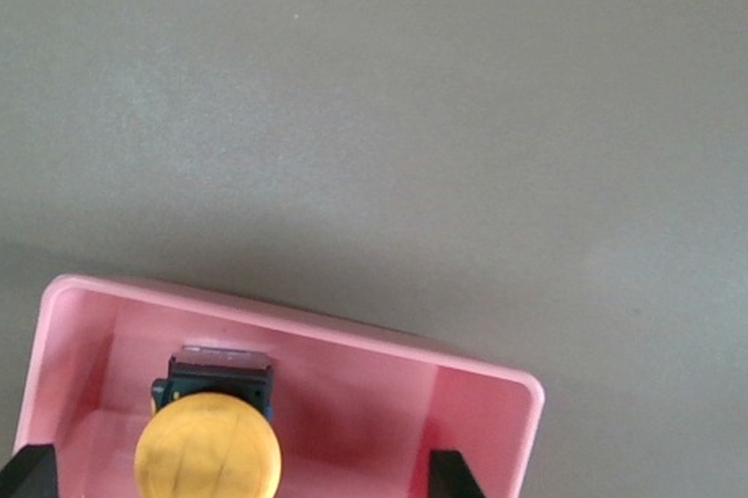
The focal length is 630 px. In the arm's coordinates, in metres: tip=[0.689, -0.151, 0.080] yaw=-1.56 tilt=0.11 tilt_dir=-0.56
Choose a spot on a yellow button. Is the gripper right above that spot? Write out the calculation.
Yellow button: pixel (206, 462)
Where the gripper would land: (248, 463)
Gap right in the image ≈ -0.011 m
Gap up in the image ≈ 0.001 m
Image right, in the arm's axes = (cos(yaw), sin(yaw)) = (cos(-1.56), sin(-1.56)) = (0.011, -1.000)
Image up, in the arm's axes = (-sin(yaw), cos(yaw)) = (1.000, 0.011)
Move = gap right × image right + gap up × image up = -0.011 × (0.011, -1.000) + 0.001 × (1.000, 0.011) = (0.001, 0.011) m
New position = tip + move = (0.689, -0.151) + (0.001, 0.011) = (0.690, -0.140) m
Distance to move = √(0.001² + 0.011²) = 0.011 m
Lined up (within 0.02 m)? 0.011 < 0.02, so yes
